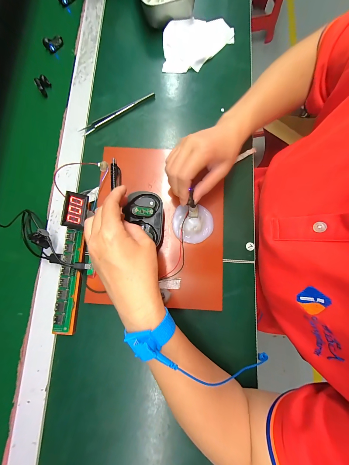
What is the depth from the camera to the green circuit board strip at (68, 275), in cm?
28.6
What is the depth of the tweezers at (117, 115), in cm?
34.5
